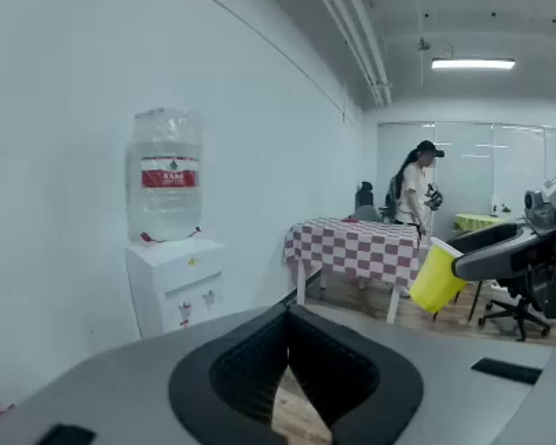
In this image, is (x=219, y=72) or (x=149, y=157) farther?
(x=219, y=72)

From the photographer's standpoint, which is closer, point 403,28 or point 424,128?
point 403,28

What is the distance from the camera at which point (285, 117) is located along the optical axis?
4.900 feet

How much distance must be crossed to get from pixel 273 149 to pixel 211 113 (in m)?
0.553

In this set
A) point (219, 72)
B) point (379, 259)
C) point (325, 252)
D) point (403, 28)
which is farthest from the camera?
point (403, 28)

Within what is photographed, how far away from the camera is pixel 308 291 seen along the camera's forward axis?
6.636 ft

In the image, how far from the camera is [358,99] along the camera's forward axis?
3.303 meters

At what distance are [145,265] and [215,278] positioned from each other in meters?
0.274

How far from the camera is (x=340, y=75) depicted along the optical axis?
2.444 m

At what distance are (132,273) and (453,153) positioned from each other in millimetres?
4455

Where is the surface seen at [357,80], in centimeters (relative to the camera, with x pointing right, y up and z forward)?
(145.3, 260.0, 318.1)

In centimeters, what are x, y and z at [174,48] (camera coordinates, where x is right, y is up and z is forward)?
(-47.7, 77.1, 70.3)

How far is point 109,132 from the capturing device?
23.31 inches

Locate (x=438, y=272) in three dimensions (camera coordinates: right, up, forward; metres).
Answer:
(0.181, -0.059, 0.199)

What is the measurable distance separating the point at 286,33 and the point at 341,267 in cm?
194.6

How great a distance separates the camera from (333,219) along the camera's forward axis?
1.907 meters

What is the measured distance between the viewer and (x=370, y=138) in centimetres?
357.5

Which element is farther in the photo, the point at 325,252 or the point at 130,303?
the point at 325,252

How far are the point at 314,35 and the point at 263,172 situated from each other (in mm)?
1791

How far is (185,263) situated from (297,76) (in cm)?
175.3

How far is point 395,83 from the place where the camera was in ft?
10.303

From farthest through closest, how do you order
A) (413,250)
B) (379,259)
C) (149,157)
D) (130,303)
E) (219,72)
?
(379,259), (413,250), (219,72), (130,303), (149,157)

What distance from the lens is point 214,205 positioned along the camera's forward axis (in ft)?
3.482
